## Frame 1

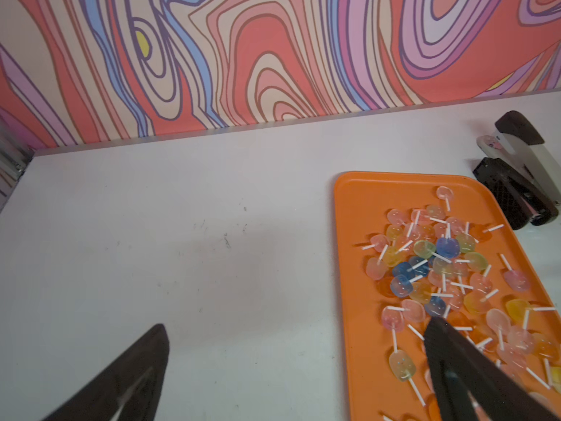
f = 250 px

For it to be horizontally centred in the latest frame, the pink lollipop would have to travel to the left.
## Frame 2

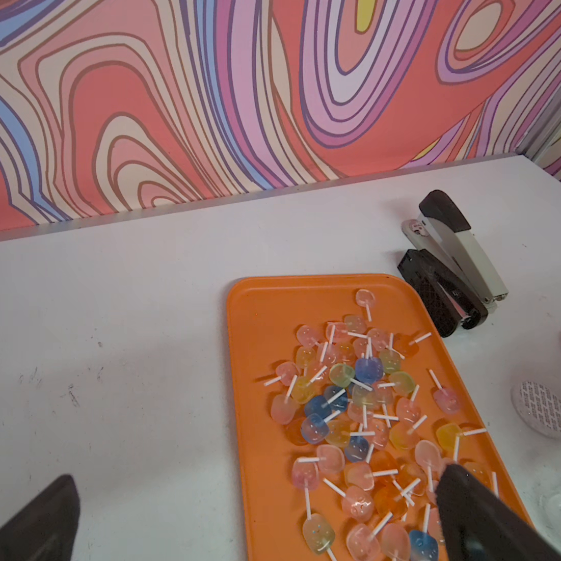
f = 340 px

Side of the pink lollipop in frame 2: right.
